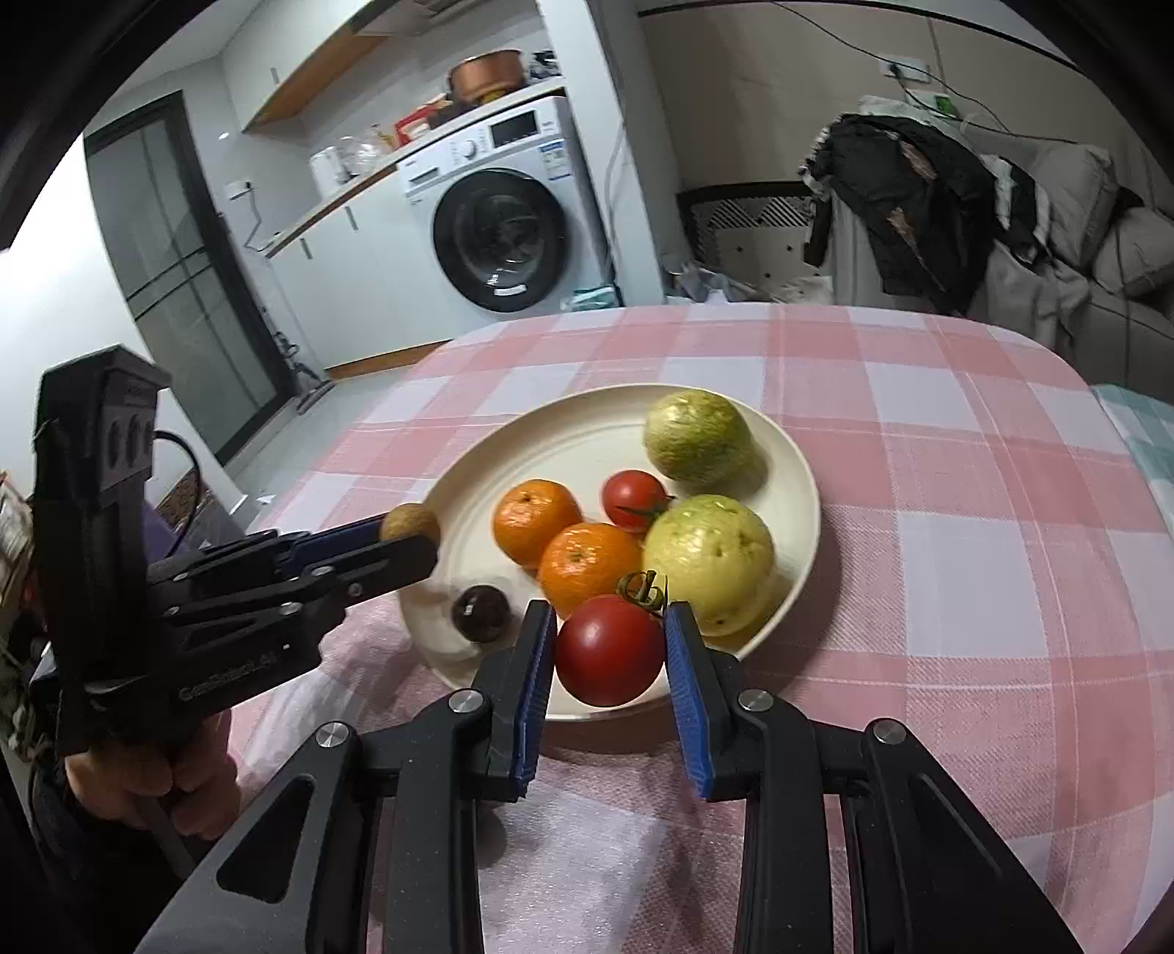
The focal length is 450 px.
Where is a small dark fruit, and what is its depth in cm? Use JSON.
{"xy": [481, 611], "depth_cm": 17.9}
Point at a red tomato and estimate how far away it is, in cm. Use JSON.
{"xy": [635, 494], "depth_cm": 20.1}
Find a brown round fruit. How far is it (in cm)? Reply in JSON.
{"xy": [409, 524], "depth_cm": 17.3}
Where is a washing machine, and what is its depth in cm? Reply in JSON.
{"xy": [506, 221], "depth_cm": 126.6}
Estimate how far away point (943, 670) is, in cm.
13.1
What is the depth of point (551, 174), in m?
0.991
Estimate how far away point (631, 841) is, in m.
0.121
